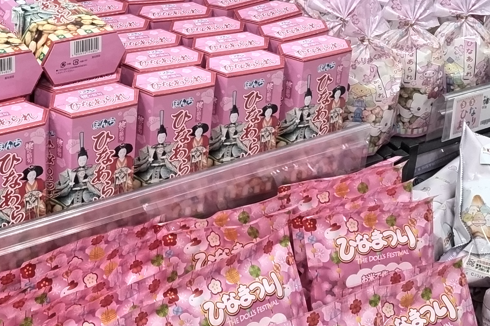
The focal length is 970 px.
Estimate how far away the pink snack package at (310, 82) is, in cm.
105.1
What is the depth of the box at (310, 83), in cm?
105.1
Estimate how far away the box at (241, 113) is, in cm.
100.3
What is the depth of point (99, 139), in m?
0.89
